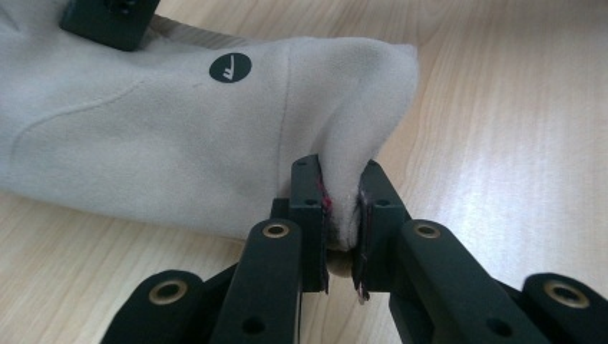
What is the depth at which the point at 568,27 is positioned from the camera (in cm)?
19.3

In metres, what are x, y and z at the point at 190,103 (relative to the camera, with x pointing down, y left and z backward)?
(-0.028, 0.046, -0.127)

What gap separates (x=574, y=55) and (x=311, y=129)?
0.603 feet

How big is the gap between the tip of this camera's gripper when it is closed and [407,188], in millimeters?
62

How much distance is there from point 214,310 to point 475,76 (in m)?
0.191

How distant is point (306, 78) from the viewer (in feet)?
0.345

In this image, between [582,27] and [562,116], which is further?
[582,27]

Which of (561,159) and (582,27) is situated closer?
(561,159)

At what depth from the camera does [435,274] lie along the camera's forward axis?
0.057m

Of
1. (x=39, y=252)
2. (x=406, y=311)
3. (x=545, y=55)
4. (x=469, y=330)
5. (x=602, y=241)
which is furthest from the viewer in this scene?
(x=545, y=55)

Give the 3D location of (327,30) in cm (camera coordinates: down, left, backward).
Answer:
(-9.7, -1.7, -21.4)

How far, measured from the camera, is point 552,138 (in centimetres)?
16.1

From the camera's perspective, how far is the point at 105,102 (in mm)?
116

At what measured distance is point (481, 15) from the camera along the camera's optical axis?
0.206 m

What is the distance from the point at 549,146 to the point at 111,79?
0.205 m

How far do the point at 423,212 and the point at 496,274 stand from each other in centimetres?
4.0

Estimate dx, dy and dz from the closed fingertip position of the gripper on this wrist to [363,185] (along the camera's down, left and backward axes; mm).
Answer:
(-3, -6, 26)

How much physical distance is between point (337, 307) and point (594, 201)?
0.426ft

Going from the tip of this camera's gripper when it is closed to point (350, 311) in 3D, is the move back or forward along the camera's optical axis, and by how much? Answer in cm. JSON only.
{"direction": "forward", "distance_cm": 2.2}

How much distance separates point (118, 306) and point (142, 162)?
0.247ft

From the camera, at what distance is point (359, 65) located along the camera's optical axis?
102mm

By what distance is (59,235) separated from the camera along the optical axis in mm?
166

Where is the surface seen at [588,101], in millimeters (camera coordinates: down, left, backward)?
(-39, -156, -168)

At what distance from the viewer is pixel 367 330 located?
0.131 metres

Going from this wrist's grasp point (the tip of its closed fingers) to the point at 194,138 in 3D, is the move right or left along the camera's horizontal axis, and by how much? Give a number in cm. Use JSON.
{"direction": "left", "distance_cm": 5.3}

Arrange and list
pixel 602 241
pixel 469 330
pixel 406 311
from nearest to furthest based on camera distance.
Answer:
pixel 469 330
pixel 406 311
pixel 602 241

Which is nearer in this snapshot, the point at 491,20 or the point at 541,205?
the point at 541,205
